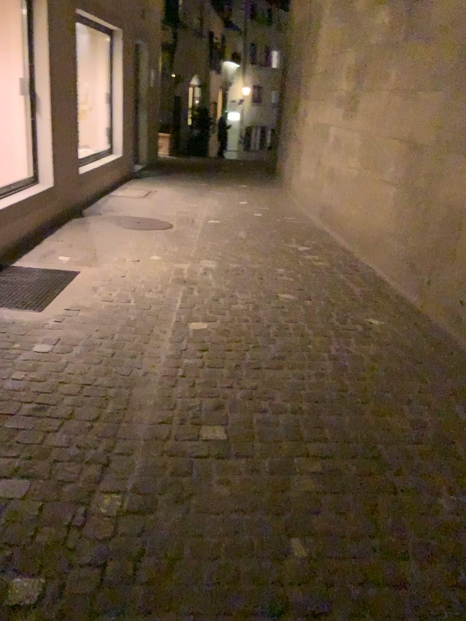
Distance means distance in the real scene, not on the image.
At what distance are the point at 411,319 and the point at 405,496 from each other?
187cm

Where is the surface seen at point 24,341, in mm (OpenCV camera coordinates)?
(-1122, 170, 3257)

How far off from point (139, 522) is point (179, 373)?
1.09m

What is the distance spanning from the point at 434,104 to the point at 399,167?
0.59 metres

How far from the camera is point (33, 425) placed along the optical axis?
97.6 inches

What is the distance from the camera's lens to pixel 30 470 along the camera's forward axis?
2194mm

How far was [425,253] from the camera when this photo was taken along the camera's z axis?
4.12m

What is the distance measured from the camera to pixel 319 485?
2205mm

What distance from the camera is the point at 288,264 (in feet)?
16.2

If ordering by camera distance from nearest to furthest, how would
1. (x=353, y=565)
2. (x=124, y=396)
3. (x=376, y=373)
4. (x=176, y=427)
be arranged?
(x=353, y=565) < (x=176, y=427) < (x=124, y=396) < (x=376, y=373)

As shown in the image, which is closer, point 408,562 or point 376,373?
point 408,562

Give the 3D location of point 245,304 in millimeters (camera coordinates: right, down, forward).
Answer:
(81, -38, 4015)

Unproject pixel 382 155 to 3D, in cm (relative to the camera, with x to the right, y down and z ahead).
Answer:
(121, -125, 497)

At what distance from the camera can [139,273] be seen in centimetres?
454

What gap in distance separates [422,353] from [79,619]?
91.5 inches

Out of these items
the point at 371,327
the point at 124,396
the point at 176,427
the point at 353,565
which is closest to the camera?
the point at 353,565

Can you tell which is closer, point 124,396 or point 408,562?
point 408,562

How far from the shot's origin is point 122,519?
2.00 meters

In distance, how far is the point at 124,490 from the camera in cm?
214

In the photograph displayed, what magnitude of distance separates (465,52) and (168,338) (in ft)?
8.15

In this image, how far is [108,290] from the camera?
4.14 m

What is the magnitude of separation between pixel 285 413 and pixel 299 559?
88 cm
